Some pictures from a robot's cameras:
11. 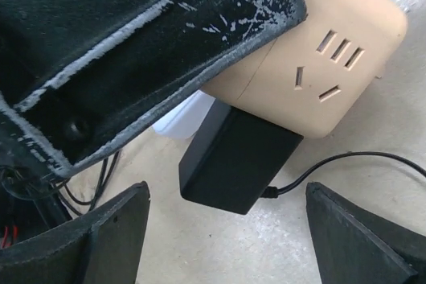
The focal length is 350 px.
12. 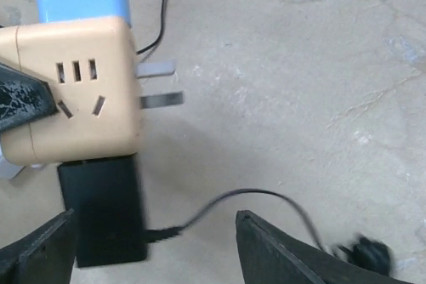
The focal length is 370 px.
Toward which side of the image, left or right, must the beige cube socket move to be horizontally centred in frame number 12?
Right.
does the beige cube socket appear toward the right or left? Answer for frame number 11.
Right.
